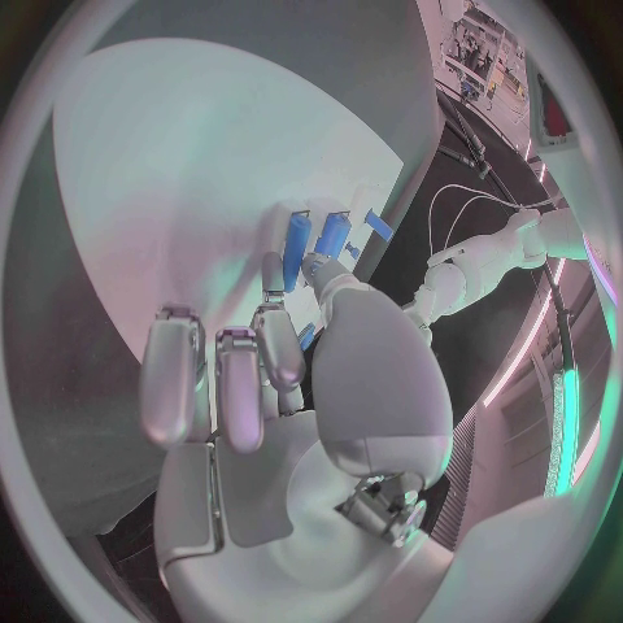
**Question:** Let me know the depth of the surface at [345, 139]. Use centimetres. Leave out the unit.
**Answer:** 11.3

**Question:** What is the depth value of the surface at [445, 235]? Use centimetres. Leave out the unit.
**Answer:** 51.0

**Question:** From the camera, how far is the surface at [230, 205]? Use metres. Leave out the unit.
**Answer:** 0.082

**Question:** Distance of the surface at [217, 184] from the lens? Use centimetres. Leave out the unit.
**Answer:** 7.0

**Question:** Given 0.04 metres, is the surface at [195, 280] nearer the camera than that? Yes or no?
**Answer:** no

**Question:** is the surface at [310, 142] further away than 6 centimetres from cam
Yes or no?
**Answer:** yes

